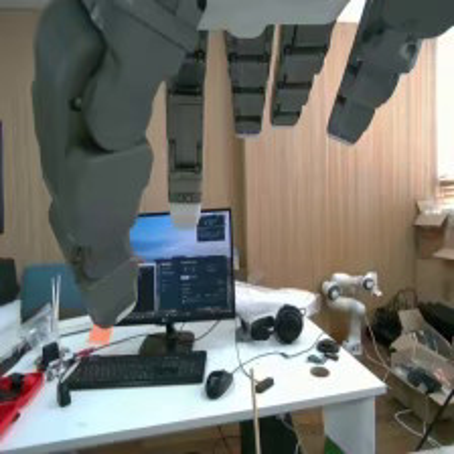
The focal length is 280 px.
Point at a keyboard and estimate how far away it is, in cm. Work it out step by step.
Location: (122, 371)
Endpoints: (71, 373), (203, 367)
Apparent size = √((203 - 71)² + (373 - 367)²) = 132 px
Physical size ≈ 43.0 cm
Distance = focal length × physical size / apparent size = 280 × 43.0 / 132 = 91.2 cm
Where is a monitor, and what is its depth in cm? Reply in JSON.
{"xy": [185, 274], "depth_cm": 106.7}
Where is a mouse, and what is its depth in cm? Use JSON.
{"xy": [217, 382], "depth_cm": 78.1}
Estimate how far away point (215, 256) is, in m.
1.07
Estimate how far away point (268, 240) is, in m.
2.68
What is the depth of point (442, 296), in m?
2.76
